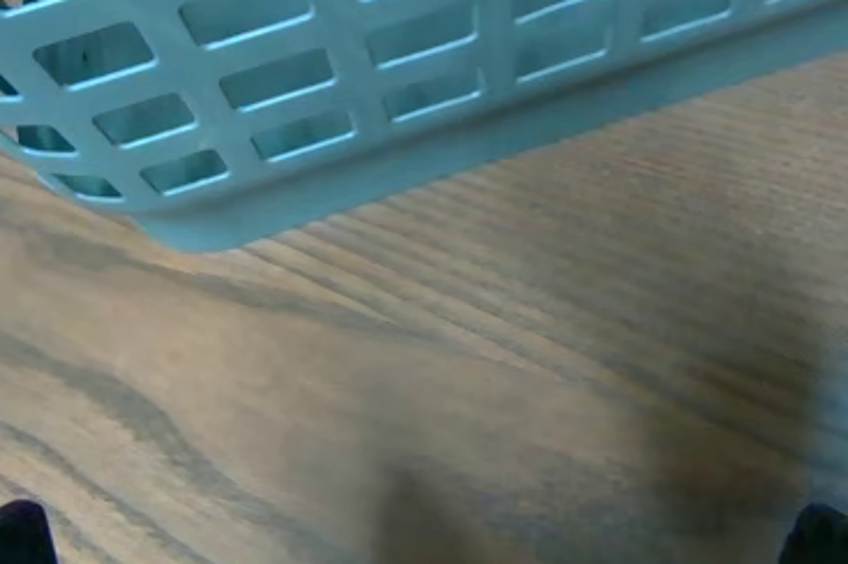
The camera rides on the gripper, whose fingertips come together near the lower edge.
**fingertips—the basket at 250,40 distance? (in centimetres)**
~11 centimetres

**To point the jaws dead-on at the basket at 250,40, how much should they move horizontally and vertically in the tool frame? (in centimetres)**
left by 3 centimetres and up by 5 centimetres

